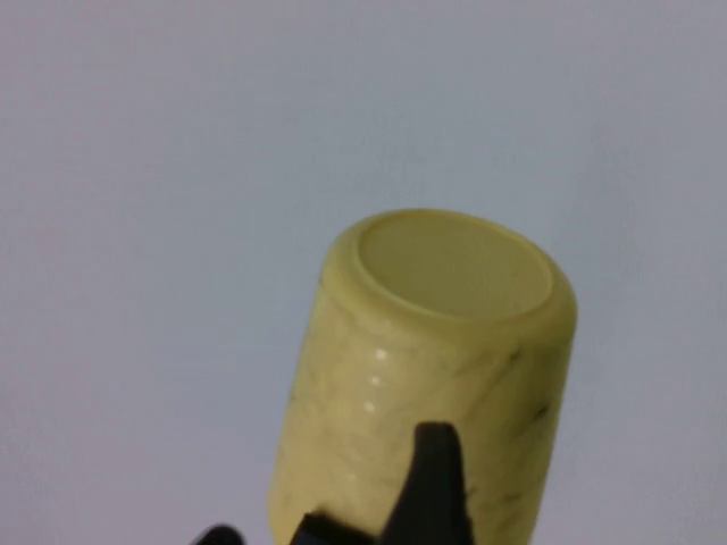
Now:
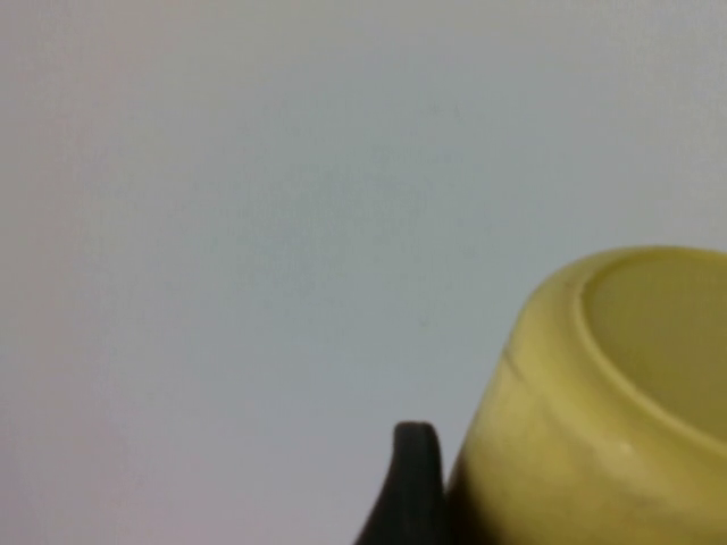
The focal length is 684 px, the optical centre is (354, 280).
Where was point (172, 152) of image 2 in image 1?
[40, 70]
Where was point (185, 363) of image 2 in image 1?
[73, 304]
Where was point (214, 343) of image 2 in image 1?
[103, 281]
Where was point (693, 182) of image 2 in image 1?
[591, 97]
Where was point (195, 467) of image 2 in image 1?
[93, 412]
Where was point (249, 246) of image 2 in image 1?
[135, 175]
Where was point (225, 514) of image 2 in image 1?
[128, 458]
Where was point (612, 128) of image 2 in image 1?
[511, 41]
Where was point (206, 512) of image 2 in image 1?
[107, 457]
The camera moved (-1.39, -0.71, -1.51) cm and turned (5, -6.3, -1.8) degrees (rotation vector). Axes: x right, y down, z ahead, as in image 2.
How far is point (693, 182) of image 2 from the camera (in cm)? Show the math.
Same point in image 1: (591, 97)
Lens distortion: small
Corrected for the turn = (591, 97) rotated by (-5, 6.3, 1.8) degrees = (678, 162)
Parallax in y = 162 − 182 = -20 px
Pixels from centre = 162 − 280 = -118 px
Depth = (focal length × move down − pixels from centre × move ahead) ÷ parallax = (684 × (-0.71) − (-118) × (-1.51)) ÷ (-20) = (-485.64 − 178.18) ÷ (-20) = -663.82 ÷ (-20) = 33.2 cm
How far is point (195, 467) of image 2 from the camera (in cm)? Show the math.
Same point in image 1: (93, 412)
Lens distortion: small
Corrected for the turn = (93, 412) rotated by (-5, 6.3, 1.8) degrees = (167, 462)
Parallax in x = 167 − 195 = -28 px
Pixels from centre = 167 − 354 = -187 px
Depth = (focal length × move right − pixels from centre × move ahead) ÷ parallax = (684 × (-1.39) − (-187) × (-1.51)) ÷ (-28) = (-950.76 − 282.37) ÷ (-28) = -1233.13 ÷ (-28) = 44.0 cm
